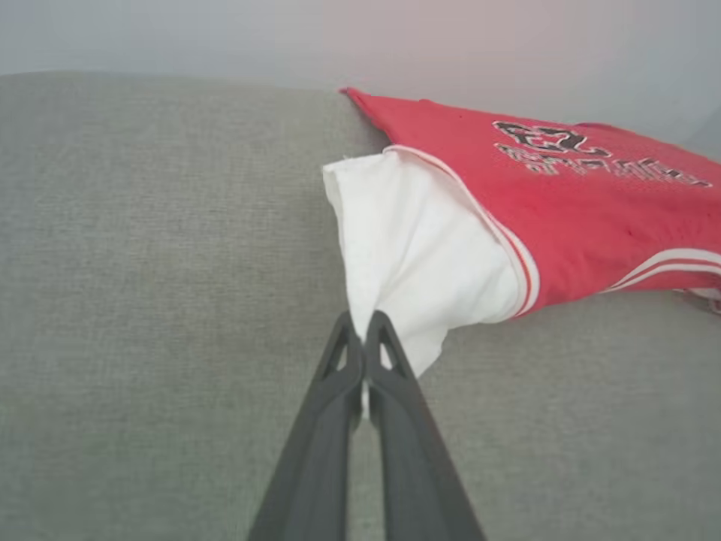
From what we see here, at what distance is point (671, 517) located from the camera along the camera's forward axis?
192 millimetres

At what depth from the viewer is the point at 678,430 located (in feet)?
0.709

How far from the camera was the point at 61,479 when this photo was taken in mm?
156

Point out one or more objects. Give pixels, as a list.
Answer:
- garment (611, 203)

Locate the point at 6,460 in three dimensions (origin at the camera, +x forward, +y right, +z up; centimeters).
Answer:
(15.6, -15.8, -8.4)

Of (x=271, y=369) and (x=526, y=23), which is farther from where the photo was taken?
(x=526, y=23)

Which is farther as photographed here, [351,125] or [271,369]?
[351,125]

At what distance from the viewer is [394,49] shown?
1.538 ft

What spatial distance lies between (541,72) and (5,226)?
1.935 feet

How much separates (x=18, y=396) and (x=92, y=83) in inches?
9.73

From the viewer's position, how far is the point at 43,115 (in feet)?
0.872

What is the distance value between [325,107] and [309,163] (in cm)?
7.6

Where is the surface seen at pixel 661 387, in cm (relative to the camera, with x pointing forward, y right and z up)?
(22.8, 19.8, -7.7)

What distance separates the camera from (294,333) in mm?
203

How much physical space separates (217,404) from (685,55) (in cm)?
69.1

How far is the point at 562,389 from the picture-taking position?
0.214 m

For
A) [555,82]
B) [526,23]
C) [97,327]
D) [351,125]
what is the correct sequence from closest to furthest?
[97,327], [351,125], [526,23], [555,82]

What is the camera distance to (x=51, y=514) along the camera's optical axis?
0.490ft
